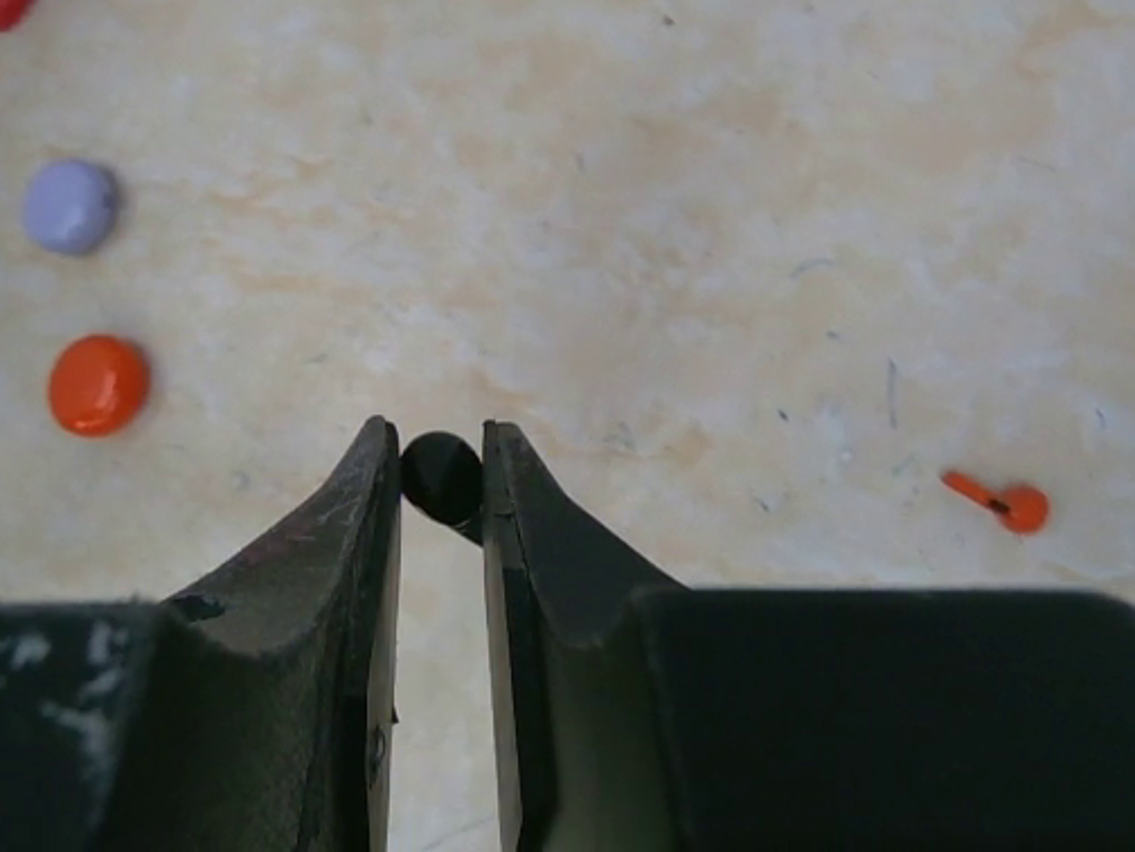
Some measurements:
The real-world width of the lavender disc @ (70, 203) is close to five centimetres.
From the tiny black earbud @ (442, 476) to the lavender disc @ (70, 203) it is thirty-six centimetres.
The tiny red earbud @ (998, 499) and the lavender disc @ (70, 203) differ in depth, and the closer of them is the tiny red earbud.
